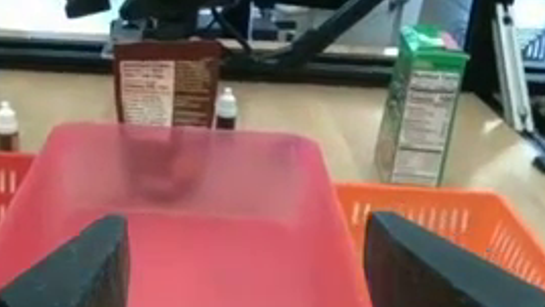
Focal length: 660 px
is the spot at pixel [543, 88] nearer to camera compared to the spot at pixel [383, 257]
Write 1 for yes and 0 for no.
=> 0
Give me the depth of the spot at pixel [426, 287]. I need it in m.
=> Approximately 0.088 metres
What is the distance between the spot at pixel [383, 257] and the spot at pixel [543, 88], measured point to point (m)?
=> Approximately 0.780 metres
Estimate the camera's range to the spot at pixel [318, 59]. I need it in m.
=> Approximately 0.814 metres
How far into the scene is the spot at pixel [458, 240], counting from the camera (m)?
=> Approximately 0.450 metres
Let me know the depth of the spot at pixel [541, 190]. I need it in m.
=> Approximately 0.593 metres
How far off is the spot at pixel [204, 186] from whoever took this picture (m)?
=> Approximately 0.485 metres
